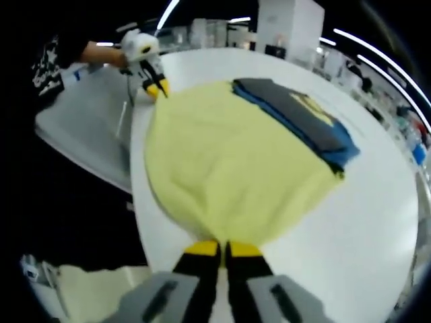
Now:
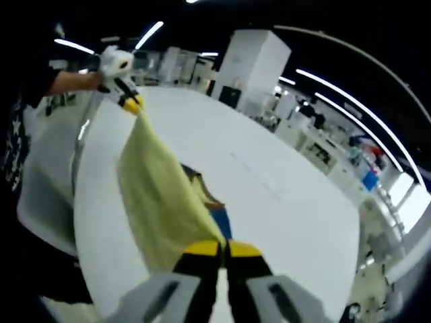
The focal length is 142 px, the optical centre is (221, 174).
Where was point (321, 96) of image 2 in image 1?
[364, 59]
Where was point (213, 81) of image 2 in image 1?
[252, 43]
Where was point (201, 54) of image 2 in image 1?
[230, 21]
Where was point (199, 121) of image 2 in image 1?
[261, 65]
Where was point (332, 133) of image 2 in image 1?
[380, 99]
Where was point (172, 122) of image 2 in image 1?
[235, 64]
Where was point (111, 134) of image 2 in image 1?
[170, 74]
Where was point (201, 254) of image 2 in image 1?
on the gripper
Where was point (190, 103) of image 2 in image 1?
[243, 54]
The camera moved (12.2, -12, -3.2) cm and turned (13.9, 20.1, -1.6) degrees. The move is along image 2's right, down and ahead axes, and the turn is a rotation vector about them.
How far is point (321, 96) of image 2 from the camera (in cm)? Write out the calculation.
Match in image 1: (364, 59)
Lens distortion: too large to triangulate
Depth by eye ≈ 429.5 cm
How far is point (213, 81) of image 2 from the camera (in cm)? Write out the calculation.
Match in image 1: (252, 43)
Lens distortion: too large to triangulate
Depth by eye ≈ 296.3 cm
